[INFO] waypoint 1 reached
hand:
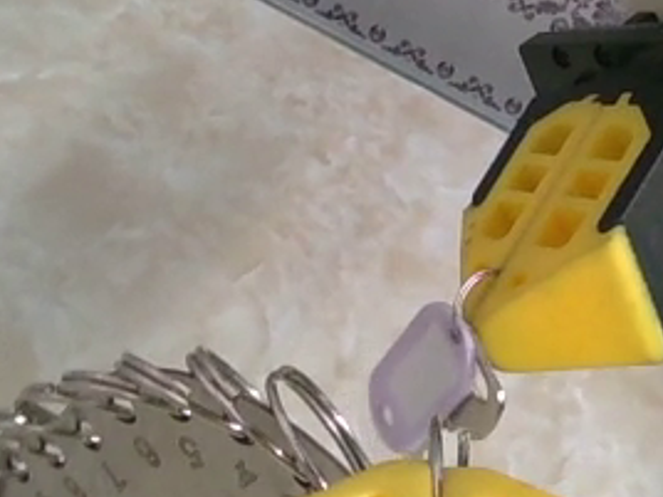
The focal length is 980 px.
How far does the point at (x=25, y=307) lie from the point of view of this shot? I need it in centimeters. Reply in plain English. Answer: Estimated at 44.5 cm.
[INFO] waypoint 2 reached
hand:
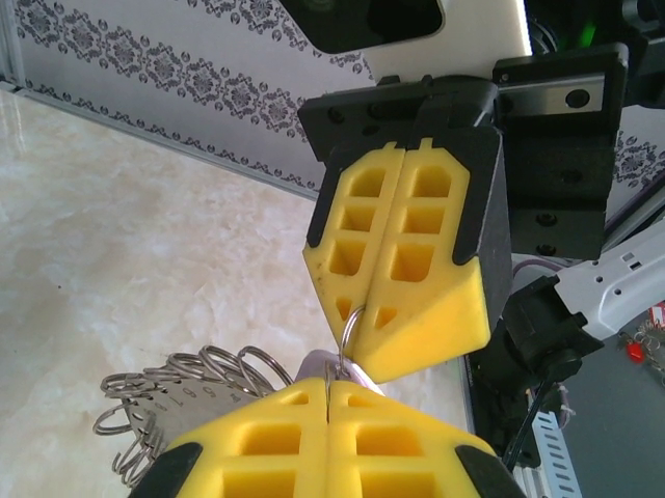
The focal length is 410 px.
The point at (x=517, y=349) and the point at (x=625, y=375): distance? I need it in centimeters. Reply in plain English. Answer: 28.3 cm
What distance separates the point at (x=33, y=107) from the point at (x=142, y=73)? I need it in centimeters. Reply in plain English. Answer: Around 15.5 cm.
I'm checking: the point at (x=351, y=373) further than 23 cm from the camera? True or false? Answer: false
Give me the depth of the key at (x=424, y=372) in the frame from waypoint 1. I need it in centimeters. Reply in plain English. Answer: Approximately 21.5 cm.
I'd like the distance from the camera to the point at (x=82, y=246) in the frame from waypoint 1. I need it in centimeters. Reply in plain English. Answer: The camera is 47.7 cm from the point at (x=82, y=246) in the frame from waypoint 1.
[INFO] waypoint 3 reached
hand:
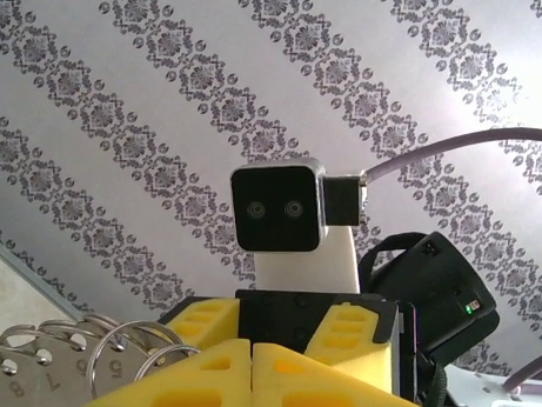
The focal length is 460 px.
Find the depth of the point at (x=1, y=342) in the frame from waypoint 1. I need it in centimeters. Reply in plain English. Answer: I'd say 43.0 cm.
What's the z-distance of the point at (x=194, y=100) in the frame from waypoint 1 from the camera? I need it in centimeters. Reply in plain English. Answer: Somewhere near 57.4 cm.
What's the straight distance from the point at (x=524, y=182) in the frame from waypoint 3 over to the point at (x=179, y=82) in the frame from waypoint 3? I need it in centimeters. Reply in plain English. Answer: Estimated: 50.7 cm.
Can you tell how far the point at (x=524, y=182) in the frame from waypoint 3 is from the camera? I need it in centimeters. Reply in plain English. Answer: Approximately 67.4 cm.
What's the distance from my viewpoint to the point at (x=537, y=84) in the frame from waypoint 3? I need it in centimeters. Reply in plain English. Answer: 63.2 cm.
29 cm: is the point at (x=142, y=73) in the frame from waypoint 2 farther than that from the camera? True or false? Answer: true
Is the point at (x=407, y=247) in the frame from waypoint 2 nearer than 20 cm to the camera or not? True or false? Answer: true
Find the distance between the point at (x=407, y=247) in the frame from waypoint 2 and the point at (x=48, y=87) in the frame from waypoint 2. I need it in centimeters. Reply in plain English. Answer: Estimated: 76.0 cm.
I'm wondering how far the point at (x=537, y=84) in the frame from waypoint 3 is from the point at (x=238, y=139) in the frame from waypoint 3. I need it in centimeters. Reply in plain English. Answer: My estimate is 41.1 cm.
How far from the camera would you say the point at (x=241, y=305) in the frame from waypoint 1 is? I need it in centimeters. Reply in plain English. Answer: It's 48.4 cm away.
